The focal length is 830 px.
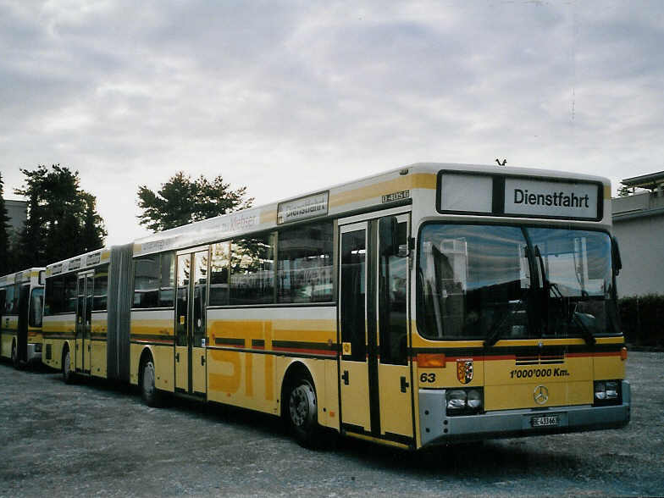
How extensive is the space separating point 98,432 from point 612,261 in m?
7.30

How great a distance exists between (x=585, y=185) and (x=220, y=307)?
574 cm

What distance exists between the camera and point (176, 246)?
1394 centimetres

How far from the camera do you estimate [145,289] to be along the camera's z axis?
15383mm

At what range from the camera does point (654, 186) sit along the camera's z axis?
24411 mm

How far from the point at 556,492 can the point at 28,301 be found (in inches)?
844

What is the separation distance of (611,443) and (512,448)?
1.23 m

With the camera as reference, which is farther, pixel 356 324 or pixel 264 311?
pixel 264 311

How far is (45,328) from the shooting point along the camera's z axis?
22.6 m

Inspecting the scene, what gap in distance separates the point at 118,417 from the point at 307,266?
5349mm

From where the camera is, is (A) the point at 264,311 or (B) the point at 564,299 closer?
(B) the point at 564,299

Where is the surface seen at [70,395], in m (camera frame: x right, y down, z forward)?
(-5.38, 3.02, 17.23)

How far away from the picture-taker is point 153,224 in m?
59.8

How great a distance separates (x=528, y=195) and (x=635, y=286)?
22.0 meters

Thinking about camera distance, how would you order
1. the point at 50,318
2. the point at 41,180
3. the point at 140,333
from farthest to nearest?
the point at 41,180, the point at 50,318, the point at 140,333

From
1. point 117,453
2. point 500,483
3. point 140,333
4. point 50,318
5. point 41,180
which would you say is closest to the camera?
point 500,483

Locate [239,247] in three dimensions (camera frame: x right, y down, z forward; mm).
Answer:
(-1288, -18, 11609)

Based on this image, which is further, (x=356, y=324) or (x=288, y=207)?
(x=288, y=207)

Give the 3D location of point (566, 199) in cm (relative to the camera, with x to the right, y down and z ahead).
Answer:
(235, -50, 836)

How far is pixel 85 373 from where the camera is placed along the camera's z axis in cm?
1891

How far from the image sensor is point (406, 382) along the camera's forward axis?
7817 mm

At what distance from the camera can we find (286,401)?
10304 mm

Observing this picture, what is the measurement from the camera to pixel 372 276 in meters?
8.57
